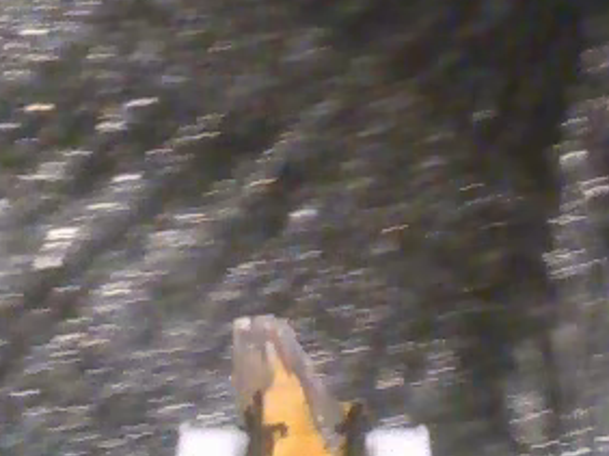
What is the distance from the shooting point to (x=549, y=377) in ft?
1.155

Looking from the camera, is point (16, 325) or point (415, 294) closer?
point (16, 325)

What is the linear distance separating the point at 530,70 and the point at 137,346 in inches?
5.09

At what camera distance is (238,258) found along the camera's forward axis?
32.6 cm

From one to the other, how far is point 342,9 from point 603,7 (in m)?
0.077

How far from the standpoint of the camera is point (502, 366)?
13.69 inches

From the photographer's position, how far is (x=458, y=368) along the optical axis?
34.4 centimetres

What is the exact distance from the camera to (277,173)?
331 mm

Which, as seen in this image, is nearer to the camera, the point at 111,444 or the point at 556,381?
the point at 111,444

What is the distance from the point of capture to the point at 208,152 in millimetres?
325

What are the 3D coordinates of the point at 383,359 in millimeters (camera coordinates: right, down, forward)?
(20, 34, 337)

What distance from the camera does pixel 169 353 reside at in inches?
12.59

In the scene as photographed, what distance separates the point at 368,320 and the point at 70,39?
102 millimetres

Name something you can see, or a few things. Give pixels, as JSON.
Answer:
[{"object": "clear plug", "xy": [268, 357]}]

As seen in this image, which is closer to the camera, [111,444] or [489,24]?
[111,444]

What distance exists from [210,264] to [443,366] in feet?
0.221

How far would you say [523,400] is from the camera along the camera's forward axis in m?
0.349

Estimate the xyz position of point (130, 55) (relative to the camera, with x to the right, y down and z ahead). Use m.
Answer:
(-0.042, -0.042, 0.320)
